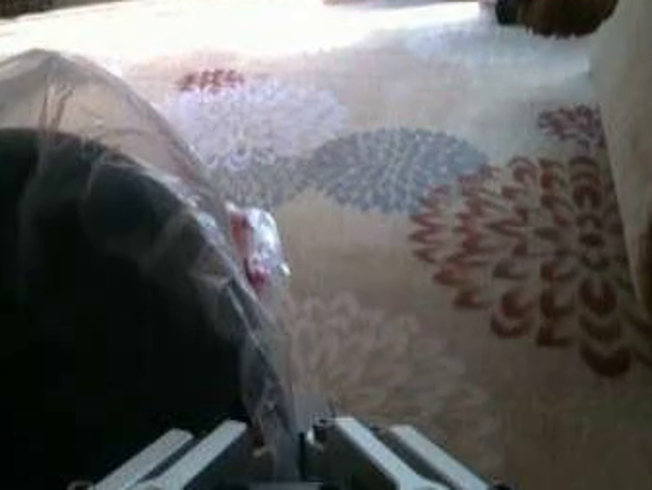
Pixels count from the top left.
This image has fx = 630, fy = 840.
The spot at pixel (434, 277) has a depth from the camera of 0.960 m.
Measured from the camera, the closer of the spot at pixel (409, 374) and the spot at pixel (55, 450) is the spot at pixel (55, 450).
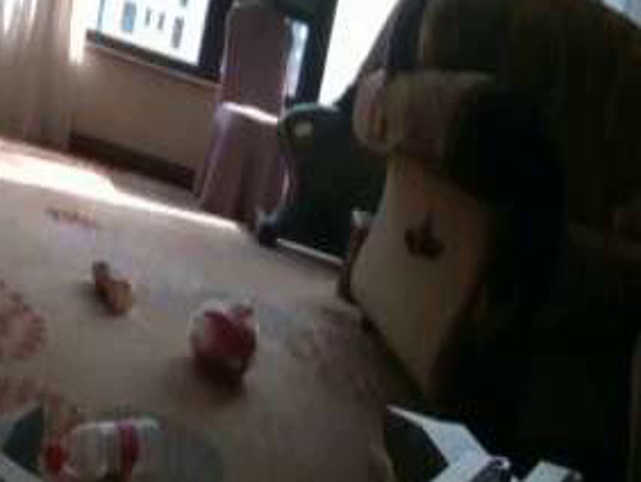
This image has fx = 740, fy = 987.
The bottle located at (107, 451) has a depth from the camera of 1.089 m.
Measured from the camera, the closer of the wad located at (221, 342) and the spot at pixel (469, 44) is the wad located at (221, 342).
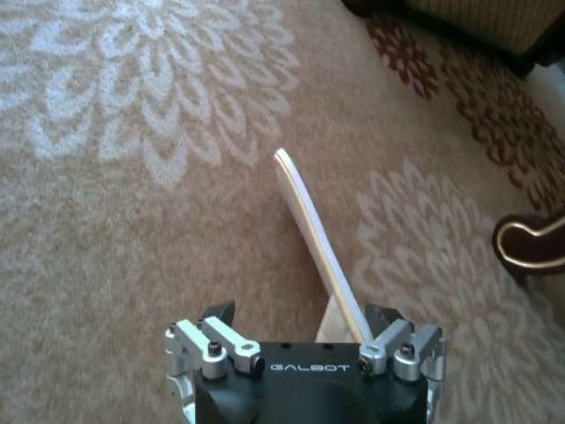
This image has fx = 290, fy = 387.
The spot at pixel (447, 174) has a depth from the camera of 0.517 m.
Measured from the camera, the closer of the white paper located at (311, 231) and the spot at pixel (272, 99) is the white paper located at (311, 231).
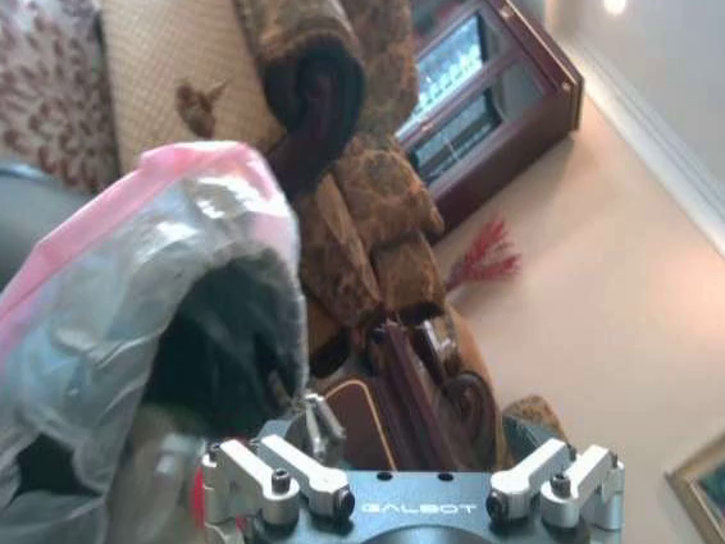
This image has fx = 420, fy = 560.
The spot at pixel (318, 195) has a depth from the camera of 1.136 m.
Measured from the camera, the closer of the spot at pixel (346, 115) and the spot at pixel (637, 219) is the spot at pixel (346, 115).
